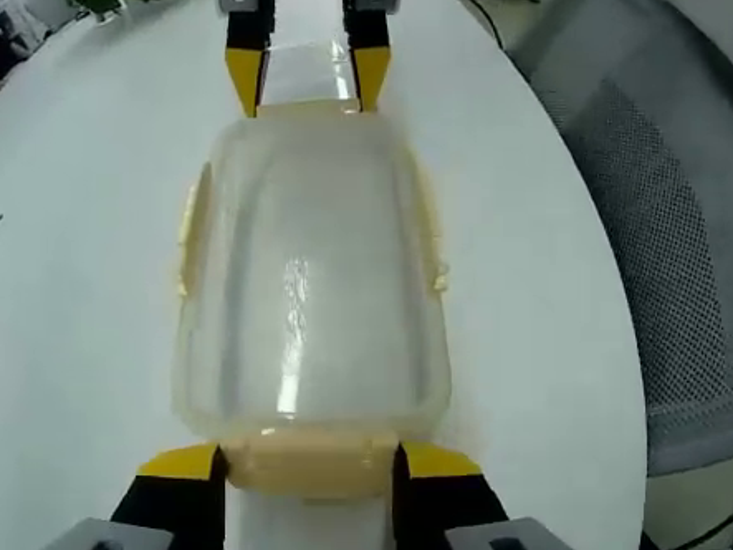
Q: Find the white table and give the pixel.
A: x=53, y=244
Q: Report the point-to-point distance between point x=159, y=280 and point x=172, y=269. Answer in a sentence.
A: My estimate is 12 millimeters.
